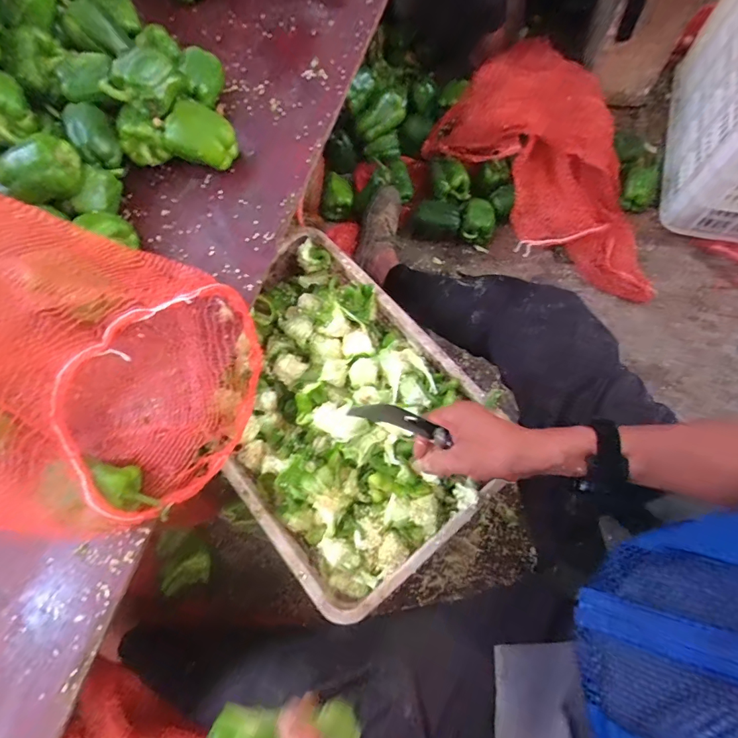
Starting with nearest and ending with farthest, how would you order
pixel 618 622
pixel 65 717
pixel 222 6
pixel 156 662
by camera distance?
pixel 618 622 → pixel 65 717 → pixel 156 662 → pixel 222 6

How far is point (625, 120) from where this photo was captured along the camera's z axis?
98.9 centimetres

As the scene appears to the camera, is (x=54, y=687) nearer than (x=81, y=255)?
Yes

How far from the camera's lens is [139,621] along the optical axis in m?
0.743

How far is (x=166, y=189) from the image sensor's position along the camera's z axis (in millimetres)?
693

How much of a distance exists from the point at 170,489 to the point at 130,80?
1.859 ft

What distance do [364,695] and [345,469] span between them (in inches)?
10.54

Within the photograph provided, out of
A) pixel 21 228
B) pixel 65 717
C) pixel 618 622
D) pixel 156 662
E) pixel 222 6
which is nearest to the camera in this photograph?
pixel 618 622

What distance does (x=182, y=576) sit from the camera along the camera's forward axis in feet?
2.656

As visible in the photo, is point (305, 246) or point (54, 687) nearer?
point (54, 687)

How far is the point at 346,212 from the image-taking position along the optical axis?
101.3cm

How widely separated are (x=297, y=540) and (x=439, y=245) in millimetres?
717

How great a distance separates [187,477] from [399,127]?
936mm

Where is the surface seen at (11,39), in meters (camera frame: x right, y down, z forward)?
(-0.536, -0.494, 0.639)

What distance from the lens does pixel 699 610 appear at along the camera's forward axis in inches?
12.12

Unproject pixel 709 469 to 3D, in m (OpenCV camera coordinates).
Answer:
(0.305, 0.090, 0.382)

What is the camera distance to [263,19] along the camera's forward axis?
0.790m

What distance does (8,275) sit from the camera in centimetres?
56.5

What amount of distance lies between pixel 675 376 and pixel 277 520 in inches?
32.31

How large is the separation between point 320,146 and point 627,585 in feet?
2.345

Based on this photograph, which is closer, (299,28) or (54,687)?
(54,687)

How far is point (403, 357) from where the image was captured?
668 mm

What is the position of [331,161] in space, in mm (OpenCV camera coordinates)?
(-93, -514, 1058)
